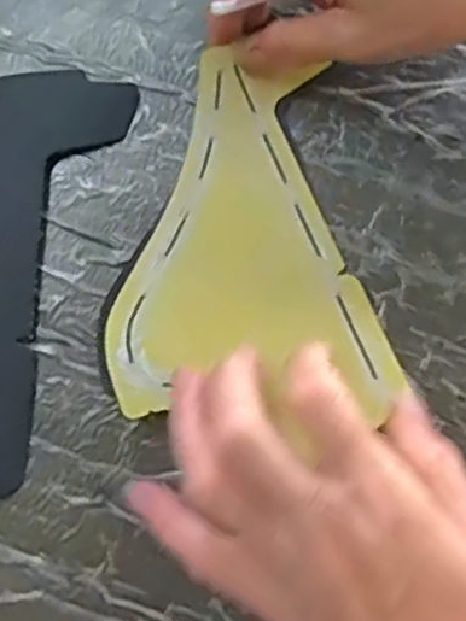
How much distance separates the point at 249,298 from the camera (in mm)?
321

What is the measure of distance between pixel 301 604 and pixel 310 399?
6.5cm

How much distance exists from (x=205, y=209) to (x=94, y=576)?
14.9cm

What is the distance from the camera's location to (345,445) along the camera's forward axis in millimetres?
259

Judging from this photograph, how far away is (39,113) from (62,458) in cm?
15.0

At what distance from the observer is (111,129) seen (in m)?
0.342

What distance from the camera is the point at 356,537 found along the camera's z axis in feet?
0.838

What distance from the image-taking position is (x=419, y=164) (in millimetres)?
338

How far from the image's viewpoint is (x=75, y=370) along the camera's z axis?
0.330 metres

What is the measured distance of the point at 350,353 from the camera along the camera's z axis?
315 mm

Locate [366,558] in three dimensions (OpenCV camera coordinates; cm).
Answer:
(4.1, 7.4, 25.5)

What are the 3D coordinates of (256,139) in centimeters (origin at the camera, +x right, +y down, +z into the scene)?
(1.0, -7.6, 33.5)

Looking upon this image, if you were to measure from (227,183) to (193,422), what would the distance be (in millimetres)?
106

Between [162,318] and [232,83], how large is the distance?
110mm

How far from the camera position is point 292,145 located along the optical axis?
34.0cm

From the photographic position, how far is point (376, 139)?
340 millimetres

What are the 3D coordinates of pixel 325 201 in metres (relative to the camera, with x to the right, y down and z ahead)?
(0.041, -0.049, 0.337)
